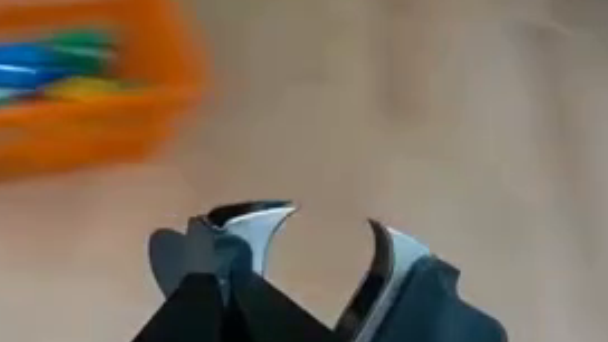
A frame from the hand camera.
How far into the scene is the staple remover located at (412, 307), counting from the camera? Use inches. The depth is 5.3 inches.
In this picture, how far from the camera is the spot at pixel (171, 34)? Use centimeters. Depth: 34.9 centimeters.
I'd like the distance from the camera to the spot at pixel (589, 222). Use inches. About 16.0 inches.
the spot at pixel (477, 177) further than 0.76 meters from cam nope
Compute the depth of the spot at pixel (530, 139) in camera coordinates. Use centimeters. 43.9 centimeters or so.
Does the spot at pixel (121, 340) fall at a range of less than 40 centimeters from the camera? yep
